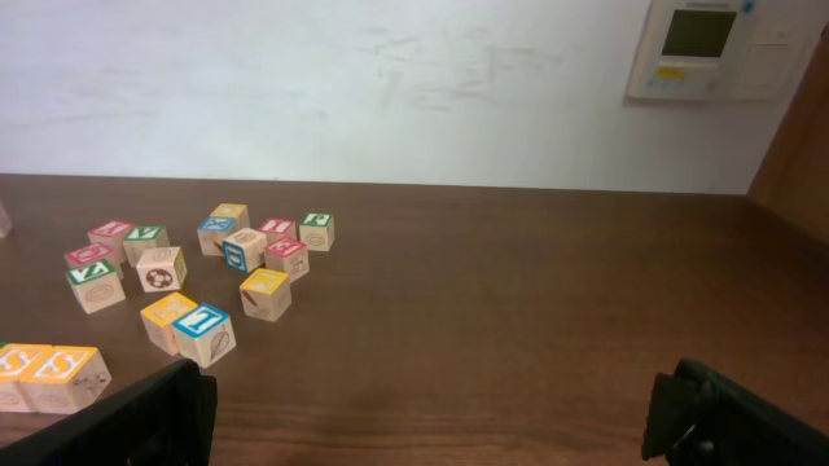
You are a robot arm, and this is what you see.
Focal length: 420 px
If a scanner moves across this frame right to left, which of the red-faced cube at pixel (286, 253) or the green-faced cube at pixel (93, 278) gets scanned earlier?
the red-faced cube

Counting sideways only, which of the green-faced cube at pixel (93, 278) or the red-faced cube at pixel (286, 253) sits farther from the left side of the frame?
the red-faced cube

